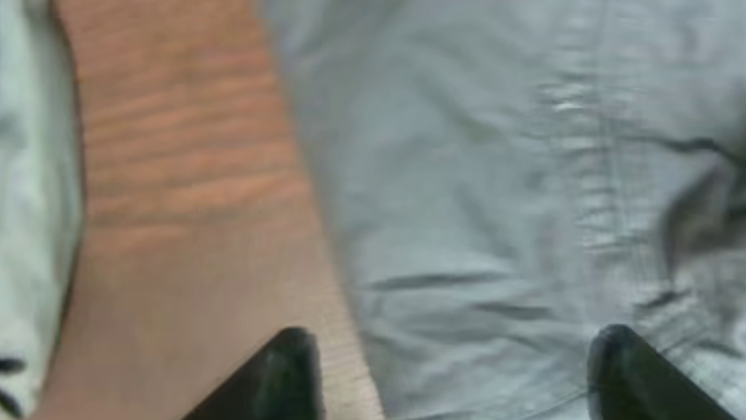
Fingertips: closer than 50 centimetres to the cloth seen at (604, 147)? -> Yes.
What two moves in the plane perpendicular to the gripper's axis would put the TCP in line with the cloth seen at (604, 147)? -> Right: 7.5 centimetres, down: 8.6 centimetres.
